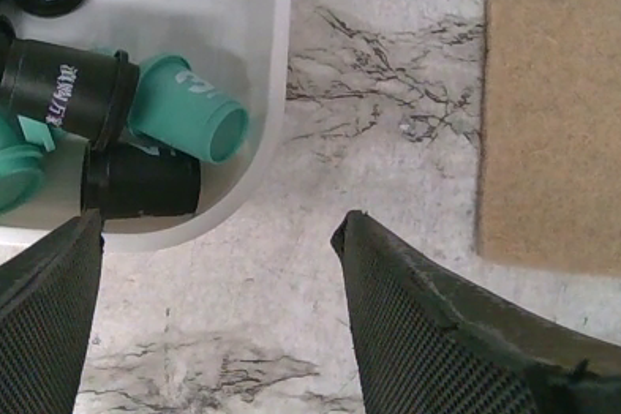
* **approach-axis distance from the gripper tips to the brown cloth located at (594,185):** 7.9 centimeters.
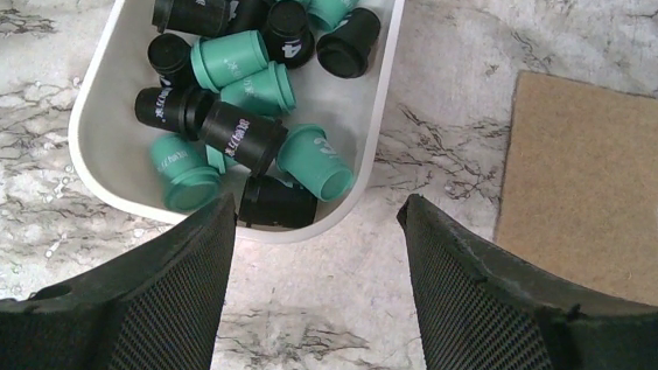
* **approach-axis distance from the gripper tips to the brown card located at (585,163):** 10.3 centimeters.
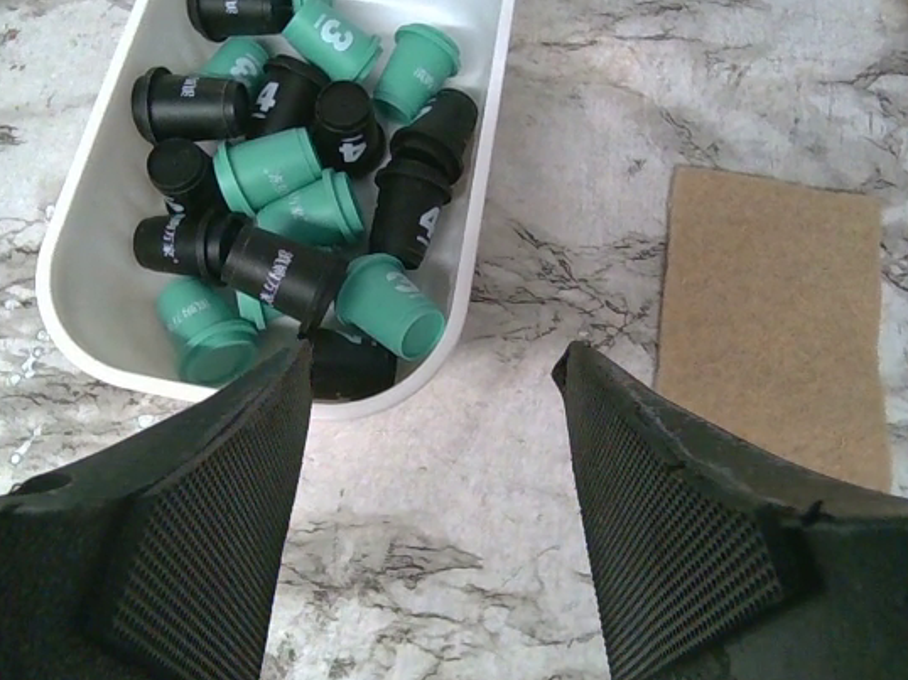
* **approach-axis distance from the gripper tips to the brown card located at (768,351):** 8.5 centimeters.
